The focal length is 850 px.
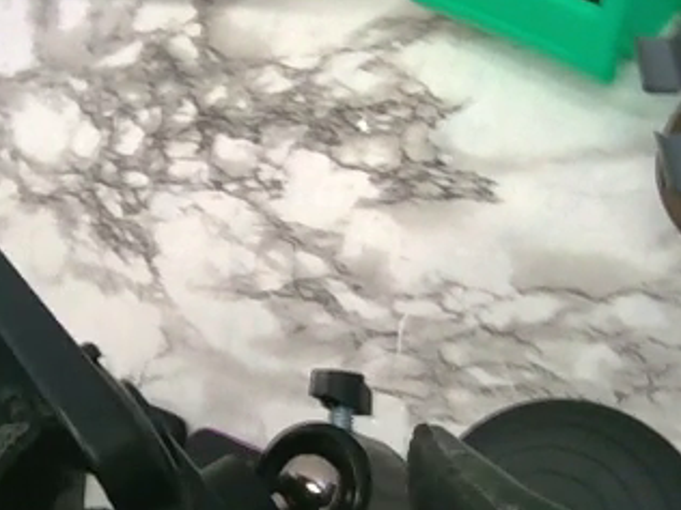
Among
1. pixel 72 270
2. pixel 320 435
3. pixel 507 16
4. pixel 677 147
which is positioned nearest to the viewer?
pixel 320 435

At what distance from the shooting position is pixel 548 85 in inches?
15.96

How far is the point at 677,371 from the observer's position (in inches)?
13.00

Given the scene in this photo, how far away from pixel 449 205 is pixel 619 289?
9.0cm

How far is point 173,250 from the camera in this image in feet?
1.598

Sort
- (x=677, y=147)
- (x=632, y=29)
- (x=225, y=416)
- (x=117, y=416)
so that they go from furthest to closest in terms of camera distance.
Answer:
(x=225, y=416) > (x=632, y=29) > (x=677, y=147) > (x=117, y=416)

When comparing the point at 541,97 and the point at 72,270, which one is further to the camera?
the point at 72,270

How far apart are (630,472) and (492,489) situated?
0.758ft

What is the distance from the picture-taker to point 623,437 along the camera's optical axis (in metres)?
0.323

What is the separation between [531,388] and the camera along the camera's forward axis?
355 mm

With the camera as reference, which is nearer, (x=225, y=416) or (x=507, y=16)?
(x=507, y=16)

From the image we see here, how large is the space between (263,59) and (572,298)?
0.242 metres

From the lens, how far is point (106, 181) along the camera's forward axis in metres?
0.541

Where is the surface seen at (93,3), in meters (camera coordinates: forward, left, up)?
(0.619, 0.180, 0.183)

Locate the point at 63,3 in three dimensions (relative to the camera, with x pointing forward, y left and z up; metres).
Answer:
(0.640, 0.210, 0.190)

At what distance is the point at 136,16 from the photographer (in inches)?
23.08

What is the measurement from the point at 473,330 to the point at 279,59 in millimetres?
212

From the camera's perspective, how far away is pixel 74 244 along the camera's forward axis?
0.536 m

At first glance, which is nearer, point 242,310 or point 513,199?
point 513,199

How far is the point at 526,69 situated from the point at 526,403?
0.528 ft

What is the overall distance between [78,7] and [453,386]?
426 mm

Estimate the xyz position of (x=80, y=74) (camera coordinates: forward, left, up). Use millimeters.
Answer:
(596, 184, 128)

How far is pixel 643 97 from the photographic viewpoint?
1.247 ft
